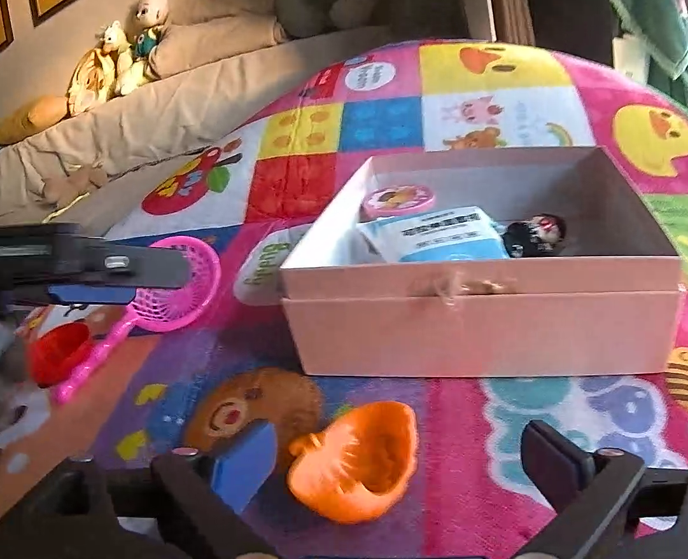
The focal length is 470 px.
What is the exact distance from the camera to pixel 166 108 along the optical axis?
1382 mm

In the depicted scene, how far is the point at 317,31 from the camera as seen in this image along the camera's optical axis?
1.251 meters

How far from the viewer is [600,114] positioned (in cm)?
48.9

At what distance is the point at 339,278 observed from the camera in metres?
0.227

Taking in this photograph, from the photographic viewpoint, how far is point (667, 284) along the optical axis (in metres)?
0.177

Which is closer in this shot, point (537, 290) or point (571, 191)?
point (537, 290)

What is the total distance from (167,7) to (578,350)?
1711 mm

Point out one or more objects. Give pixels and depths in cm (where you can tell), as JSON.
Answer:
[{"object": "pink box", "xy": [480, 329], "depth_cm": 21.7}, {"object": "patterned mat", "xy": [518, 94], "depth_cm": 52.9}, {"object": "orange toy", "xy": [356, 469]}]

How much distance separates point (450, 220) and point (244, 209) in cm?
30.0

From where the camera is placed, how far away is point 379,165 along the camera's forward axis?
1.266 ft

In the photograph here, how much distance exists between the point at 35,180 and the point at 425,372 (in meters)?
1.956

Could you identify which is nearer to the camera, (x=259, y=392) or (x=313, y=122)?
(x=259, y=392)

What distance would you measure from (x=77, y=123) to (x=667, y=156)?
5.814 feet

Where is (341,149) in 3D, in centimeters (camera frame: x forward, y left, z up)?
(53.5, 0.5, 15.0)

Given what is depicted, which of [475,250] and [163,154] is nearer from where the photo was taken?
[475,250]

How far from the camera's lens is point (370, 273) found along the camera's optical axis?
0.221 metres

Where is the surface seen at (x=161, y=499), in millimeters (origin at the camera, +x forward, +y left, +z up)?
(80, 36, -41)

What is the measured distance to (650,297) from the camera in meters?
0.183
